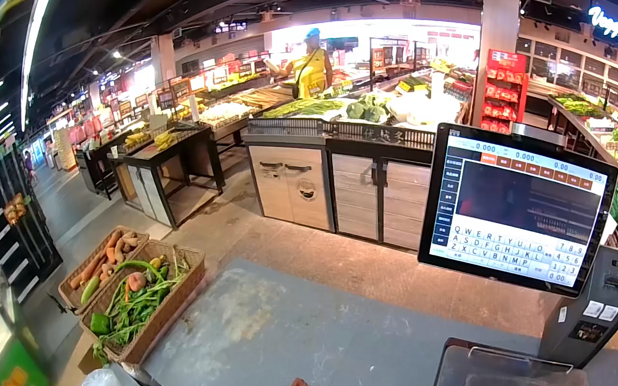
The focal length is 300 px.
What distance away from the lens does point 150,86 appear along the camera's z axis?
8.562 m

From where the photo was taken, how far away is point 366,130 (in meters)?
1.749

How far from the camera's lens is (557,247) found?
37.9 centimetres

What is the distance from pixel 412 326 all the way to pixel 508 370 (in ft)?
0.969

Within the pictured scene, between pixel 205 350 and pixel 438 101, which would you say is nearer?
pixel 205 350

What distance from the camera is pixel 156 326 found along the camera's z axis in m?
0.739

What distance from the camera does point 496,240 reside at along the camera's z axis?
0.444 m

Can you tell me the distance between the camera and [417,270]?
5.744 ft

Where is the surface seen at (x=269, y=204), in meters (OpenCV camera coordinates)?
(-0.339, 0.092, 2.505)

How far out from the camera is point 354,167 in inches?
75.41

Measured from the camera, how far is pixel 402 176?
1.747 m

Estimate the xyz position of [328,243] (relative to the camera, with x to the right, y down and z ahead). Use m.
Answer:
(0.140, 0.370, 2.133)

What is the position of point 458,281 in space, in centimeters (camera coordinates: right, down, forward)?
(93.8, 55.3, 163.3)

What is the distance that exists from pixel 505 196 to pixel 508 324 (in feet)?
2.966

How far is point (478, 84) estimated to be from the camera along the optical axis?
9.488ft

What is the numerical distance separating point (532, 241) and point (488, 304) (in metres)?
1.337

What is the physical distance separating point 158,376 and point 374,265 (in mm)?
1540

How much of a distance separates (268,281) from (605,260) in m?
0.928

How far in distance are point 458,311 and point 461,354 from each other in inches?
44.68
